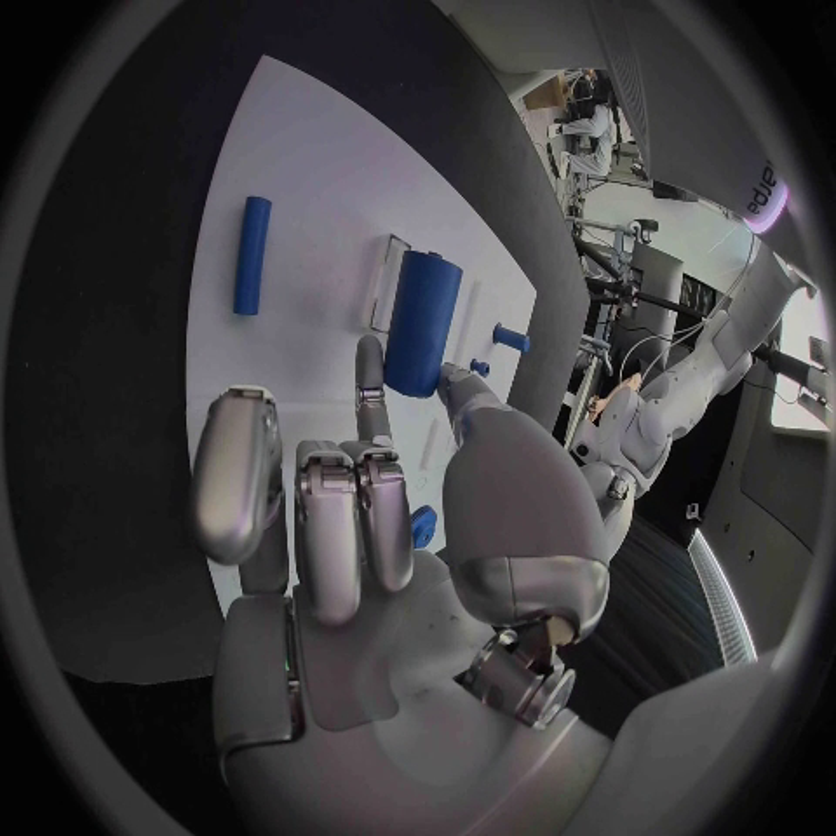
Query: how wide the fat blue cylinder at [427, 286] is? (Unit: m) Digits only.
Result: 0.029
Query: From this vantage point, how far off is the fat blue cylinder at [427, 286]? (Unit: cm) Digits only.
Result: 10.5
